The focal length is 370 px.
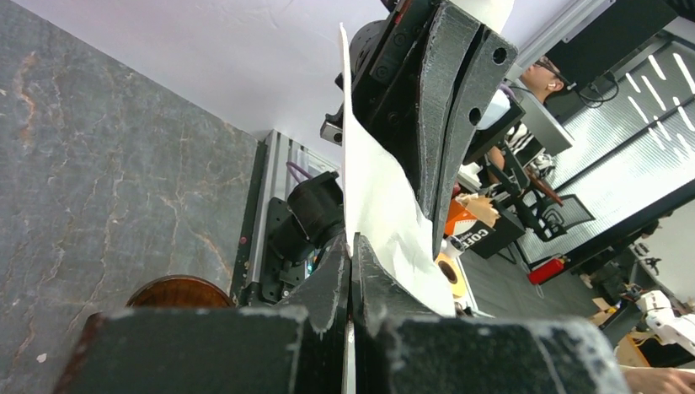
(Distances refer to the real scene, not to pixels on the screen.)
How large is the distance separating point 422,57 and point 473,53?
0.091 feet

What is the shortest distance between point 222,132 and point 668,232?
4.286m

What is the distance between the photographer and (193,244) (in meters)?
0.476

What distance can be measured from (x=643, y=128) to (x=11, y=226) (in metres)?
4.769

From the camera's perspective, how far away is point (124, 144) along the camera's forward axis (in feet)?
1.648

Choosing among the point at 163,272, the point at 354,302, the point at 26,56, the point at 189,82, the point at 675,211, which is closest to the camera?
the point at 354,302

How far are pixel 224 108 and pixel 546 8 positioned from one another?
0.637 metres

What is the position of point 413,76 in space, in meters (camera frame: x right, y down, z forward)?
(0.034, -0.062, 0.186)

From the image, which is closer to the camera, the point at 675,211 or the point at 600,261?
the point at 675,211

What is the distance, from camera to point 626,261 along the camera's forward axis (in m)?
3.725

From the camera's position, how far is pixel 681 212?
10.970ft

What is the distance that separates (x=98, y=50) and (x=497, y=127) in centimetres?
63.1

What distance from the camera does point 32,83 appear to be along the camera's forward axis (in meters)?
0.469

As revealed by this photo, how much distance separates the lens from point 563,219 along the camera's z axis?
3.579m

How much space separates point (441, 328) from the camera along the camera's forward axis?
32 millimetres

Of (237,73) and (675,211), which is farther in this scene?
(675,211)

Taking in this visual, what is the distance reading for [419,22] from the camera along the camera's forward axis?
17.6 centimetres

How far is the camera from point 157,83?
0.651 metres

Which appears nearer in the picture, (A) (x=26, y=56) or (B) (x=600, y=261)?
(A) (x=26, y=56)

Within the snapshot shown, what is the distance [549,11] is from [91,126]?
2.537 feet

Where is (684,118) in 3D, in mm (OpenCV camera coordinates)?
(3307, -770, 3451)

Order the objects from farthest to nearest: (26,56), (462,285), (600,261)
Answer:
(600,261)
(462,285)
(26,56)

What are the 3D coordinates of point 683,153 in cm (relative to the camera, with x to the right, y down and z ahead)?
(323.2, -42.2, 338.2)
